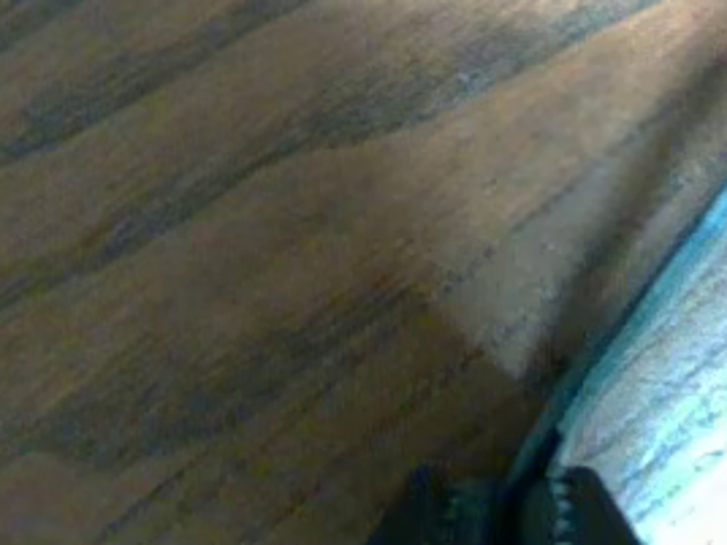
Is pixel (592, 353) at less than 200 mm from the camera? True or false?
True
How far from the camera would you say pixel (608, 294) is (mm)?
98
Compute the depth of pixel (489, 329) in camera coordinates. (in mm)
99
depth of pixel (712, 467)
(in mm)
98
